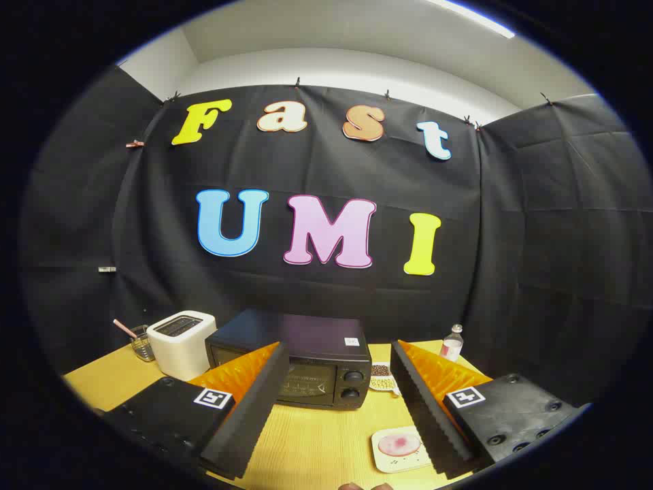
hey which is further back, the spot at pixel (279, 156) or the spot at pixel (445, 368)
Answer:
spot at pixel (279, 156)
How far back from the lens is the oven near (298, 364) in centimetres?
Answer:
34.5
Hey, which is nearer the camera, the spot at pixel (189, 332) or the spot at pixel (473, 224)?
Answer:
spot at pixel (189, 332)
What's the z-distance of the spot at pixel (181, 325) from the camera in centimetres?
Answer:
44.5
From where this photo was taken, how far away is the spot at pixel (233, 335) in centimetres?
Answer:
40.1
distance camera the spot at pixel (305, 333)
Report lengths in centimetres.
Answer:
45.1
Estimate how far the oven near (298, 364) lies from the spot at pixel (233, 335) in the physical scene. Report lengths in centimetres.
Answer:
15.8
